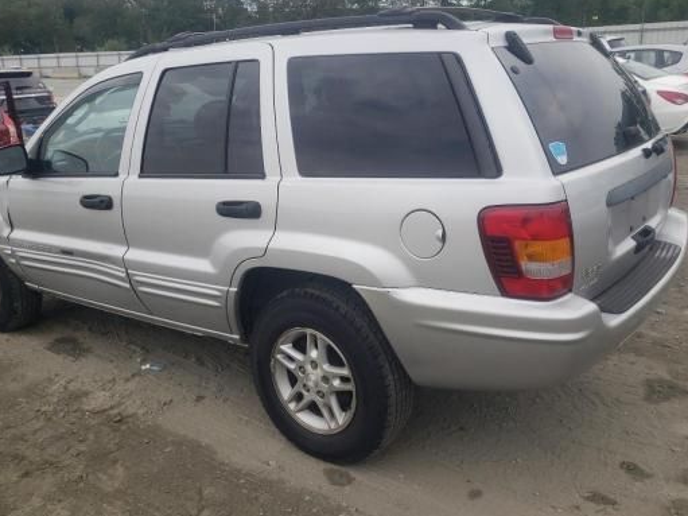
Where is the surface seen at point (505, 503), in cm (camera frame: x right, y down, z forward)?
(68, 103, 296)

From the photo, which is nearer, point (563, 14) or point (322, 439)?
point (322, 439)

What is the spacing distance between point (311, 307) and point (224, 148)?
36.2 inches

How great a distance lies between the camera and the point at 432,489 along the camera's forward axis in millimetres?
3062

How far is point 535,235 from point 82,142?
2.79 metres

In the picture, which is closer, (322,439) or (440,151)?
(440,151)

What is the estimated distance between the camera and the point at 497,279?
103 inches

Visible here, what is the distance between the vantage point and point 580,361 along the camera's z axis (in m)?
2.69

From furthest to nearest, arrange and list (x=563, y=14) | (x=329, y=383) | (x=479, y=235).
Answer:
1. (x=563, y=14)
2. (x=329, y=383)
3. (x=479, y=235)

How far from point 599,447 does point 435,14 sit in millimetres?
2107

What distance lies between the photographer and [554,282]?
2591 millimetres

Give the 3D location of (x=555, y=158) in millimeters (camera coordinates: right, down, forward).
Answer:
(802, -378, 2651)

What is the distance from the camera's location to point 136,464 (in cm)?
332

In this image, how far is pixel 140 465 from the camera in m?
3.30

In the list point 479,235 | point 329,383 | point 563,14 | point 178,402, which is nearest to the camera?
point 479,235

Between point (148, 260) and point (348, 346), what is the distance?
130 cm

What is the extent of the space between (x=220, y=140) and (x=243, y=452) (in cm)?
150

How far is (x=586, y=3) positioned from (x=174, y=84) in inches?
2510

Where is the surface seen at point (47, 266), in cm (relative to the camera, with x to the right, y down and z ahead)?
(-182, 5, 430)

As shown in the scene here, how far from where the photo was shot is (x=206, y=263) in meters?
3.41

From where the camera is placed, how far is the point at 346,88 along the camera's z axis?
3.00 metres

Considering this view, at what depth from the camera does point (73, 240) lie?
410 centimetres

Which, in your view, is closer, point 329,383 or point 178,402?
point 329,383
